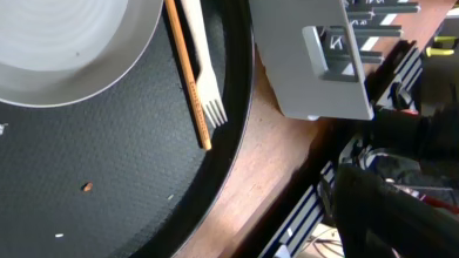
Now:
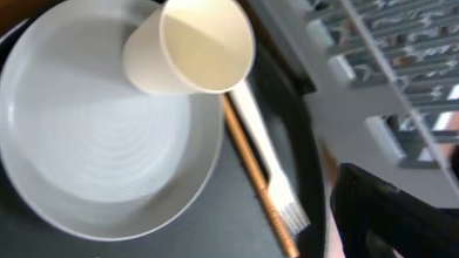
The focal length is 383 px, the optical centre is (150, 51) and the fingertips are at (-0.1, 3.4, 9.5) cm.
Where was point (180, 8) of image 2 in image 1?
out of view
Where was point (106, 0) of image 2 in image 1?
out of view
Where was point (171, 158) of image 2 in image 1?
[103, 35]
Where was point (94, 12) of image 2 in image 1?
out of view
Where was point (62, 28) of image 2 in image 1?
out of view
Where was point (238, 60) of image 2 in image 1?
out of view
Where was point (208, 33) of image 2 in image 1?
out of view
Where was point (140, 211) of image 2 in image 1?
[61, 83]
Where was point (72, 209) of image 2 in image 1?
out of view
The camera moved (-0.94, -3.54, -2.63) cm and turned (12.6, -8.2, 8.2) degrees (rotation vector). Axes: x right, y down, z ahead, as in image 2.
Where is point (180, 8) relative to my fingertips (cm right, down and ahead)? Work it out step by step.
Same point in image 1: out of view, so can't triangulate
Estimated depth ≈ 28.7 cm
Right of the camera = (x - centre x) × depth / focal length = (180 - 150) × 28.7 / 383 = 2.2 cm
Down from the camera = (y - centre y) × depth / focal length = (8 - 51) × 28.7 / 383 = -3.2 cm
Offset = (right, down, depth) - fingertips = (2.2, -3.2, 28.7) - (-0.1, 3.4, 9.5) = (2.3, -6.6, 19.2) cm
Between the fingers? no
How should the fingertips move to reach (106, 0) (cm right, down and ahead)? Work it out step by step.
Same point in image 1: out of view, so can't triangulate
Estimated depth ≈ 31.0 cm
Right of the camera = (x - centre x) × depth / focal length = (106 - 150) × 31.0 / 383 = -3.6 cm
Down from the camera = (y - centre y) × depth / focal length = (0 - 51) × 31.0 / 383 = -4.1 cm
Offset = (right, down, depth) - fingertips = (-3.6, -4.1, 31.0) - (-0.1, 3.4, 9.5) = (-3.5, -7.5, 21.5) cm
Between the fingers? no
